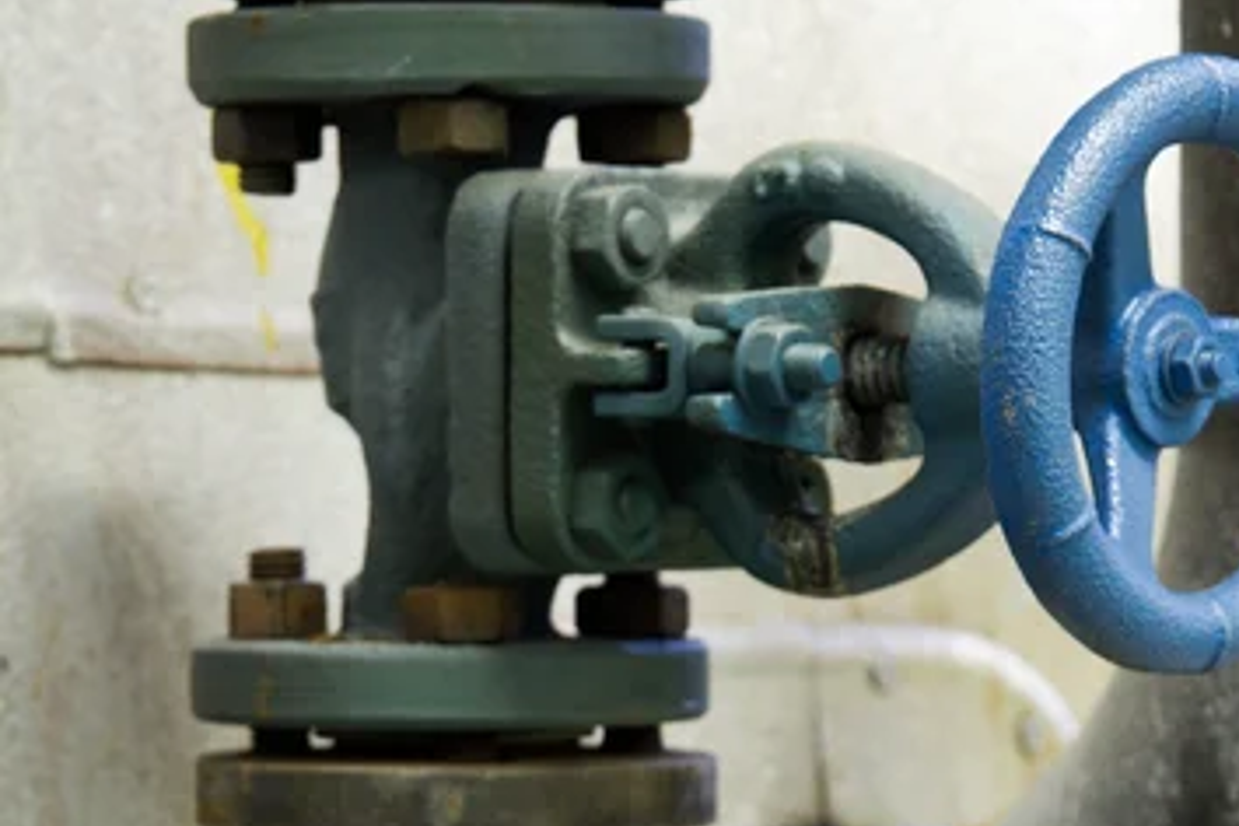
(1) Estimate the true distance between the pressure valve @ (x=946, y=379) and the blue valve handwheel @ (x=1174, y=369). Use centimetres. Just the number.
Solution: 5.7
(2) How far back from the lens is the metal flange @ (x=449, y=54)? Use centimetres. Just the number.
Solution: 147.0
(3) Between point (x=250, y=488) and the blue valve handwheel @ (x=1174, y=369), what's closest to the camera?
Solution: blue valve handwheel @ (x=1174, y=369)
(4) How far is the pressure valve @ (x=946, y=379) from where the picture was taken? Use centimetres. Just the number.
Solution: 143.5
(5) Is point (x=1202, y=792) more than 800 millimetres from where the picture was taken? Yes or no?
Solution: Yes.
